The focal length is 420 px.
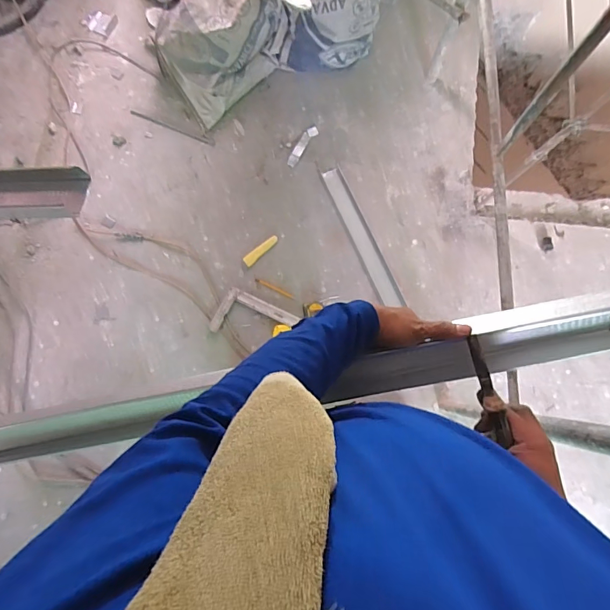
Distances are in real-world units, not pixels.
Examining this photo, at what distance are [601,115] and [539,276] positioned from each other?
4.017ft

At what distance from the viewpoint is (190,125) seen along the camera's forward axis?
142.8 cm

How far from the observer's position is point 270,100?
1440mm

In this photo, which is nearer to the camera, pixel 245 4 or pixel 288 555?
pixel 288 555

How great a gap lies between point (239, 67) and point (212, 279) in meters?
0.687

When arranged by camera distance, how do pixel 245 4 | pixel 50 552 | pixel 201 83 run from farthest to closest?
pixel 201 83, pixel 245 4, pixel 50 552

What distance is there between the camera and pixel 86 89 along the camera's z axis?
146.3 cm

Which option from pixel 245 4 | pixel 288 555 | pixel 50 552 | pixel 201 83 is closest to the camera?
pixel 288 555

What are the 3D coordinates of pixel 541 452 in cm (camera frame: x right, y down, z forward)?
(25.9, 16.2, 45.5)

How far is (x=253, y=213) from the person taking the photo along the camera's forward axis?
1.387 metres

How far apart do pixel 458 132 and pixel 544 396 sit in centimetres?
89.4

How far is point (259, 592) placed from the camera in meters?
0.136

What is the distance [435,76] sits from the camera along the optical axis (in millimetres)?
1403

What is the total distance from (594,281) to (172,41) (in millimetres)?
1527

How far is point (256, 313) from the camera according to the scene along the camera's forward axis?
1.313 m

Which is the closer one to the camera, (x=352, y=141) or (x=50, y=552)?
(x=50, y=552)

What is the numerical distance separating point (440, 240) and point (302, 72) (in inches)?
29.70

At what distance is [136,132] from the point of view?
1436 millimetres

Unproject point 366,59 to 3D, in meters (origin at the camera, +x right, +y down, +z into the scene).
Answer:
(0.213, -0.848, 1.438)

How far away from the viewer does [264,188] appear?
1.396 meters

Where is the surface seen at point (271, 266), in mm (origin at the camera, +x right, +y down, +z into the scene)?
(-107, -126, 1347)

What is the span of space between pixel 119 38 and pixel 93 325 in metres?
1.046

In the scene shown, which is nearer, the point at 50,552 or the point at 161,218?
the point at 50,552
